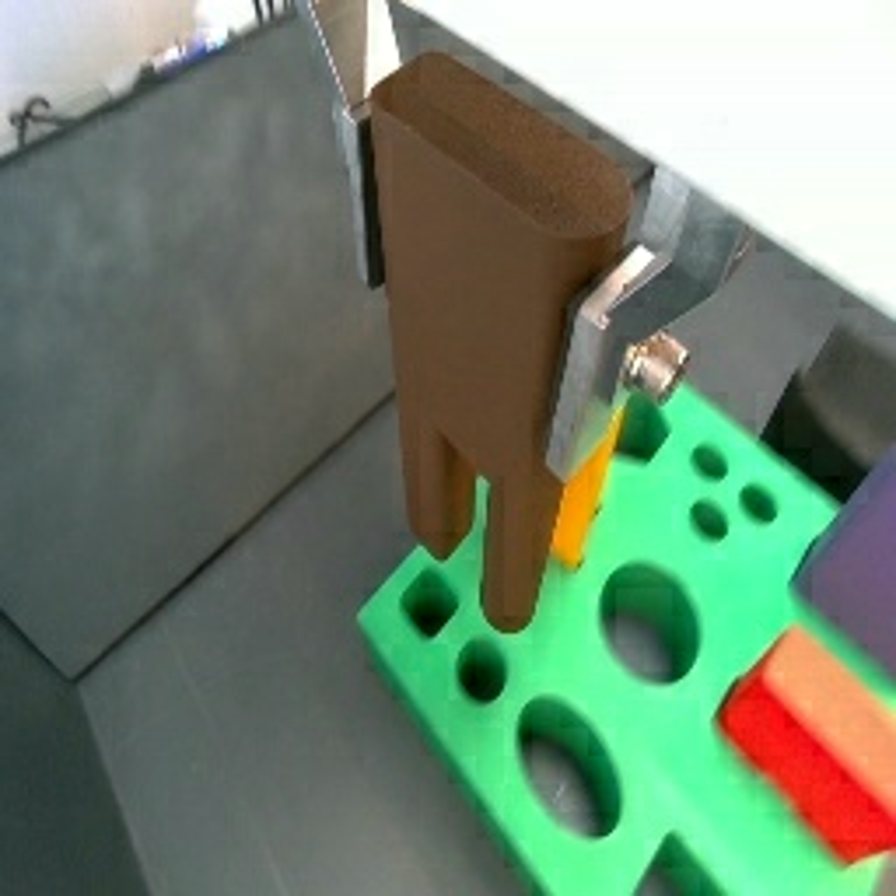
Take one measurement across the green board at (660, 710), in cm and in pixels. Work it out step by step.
Actual size ~ 18.6 cm
Edges: (490, 825), (809, 610)
Size in pixels = sqrt((809 - 490)**2 + (825 - 610)**2) = 385 px
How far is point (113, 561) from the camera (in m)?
0.34
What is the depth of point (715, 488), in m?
0.32
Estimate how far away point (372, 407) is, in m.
0.42
